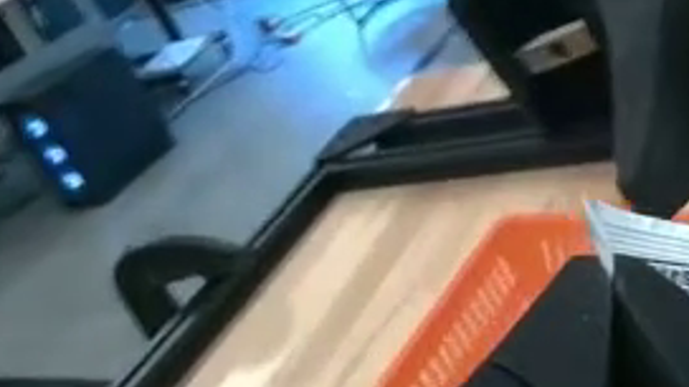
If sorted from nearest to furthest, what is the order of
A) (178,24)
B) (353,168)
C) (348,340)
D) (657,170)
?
1. (657,170)
2. (348,340)
3. (353,168)
4. (178,24)

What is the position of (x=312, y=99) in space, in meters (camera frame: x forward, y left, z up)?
(3.819, 0.124, 0.425)

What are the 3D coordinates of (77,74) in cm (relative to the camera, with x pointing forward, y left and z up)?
(370.1, 106.8, 49.8)

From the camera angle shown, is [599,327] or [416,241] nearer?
[599,327]

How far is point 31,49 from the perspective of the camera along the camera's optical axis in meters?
4.039

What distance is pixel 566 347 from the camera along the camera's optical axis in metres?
0.076

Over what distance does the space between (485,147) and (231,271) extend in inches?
7.23

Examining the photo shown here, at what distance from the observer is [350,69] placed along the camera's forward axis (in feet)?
12.964

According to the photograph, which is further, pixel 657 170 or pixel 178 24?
pixel 178 24

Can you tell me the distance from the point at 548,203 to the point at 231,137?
3408 millimetres

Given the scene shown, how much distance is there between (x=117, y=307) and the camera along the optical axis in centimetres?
284.7

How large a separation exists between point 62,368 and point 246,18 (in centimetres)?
296.7

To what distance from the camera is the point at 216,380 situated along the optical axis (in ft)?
1.627

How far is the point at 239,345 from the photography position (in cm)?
51.7

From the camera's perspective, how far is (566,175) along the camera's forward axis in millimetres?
510

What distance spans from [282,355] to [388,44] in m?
3.635

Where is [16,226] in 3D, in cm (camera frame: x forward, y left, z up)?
(403.5, 139.9, -13.8)

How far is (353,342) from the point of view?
464 mm

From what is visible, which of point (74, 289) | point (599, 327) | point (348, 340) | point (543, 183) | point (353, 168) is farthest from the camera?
point (74, 289)

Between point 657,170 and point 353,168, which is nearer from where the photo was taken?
point 657,170

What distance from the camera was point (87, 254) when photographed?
3362mm

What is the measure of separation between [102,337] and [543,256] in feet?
8.187

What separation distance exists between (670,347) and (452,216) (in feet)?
1.516
